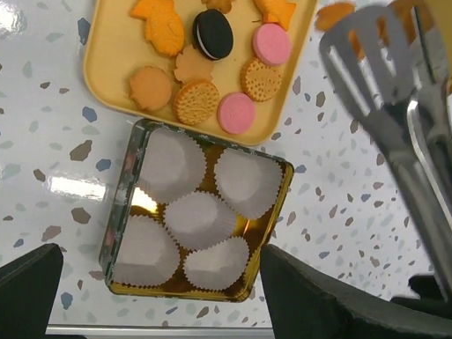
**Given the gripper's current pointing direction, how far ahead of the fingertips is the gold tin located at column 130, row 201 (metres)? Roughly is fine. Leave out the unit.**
0.12

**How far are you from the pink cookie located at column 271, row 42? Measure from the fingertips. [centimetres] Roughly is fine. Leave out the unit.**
29

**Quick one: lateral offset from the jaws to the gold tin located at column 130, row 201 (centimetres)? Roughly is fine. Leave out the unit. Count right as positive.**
-3

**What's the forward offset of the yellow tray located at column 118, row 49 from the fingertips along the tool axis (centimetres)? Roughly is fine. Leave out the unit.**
23

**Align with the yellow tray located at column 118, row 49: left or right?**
left

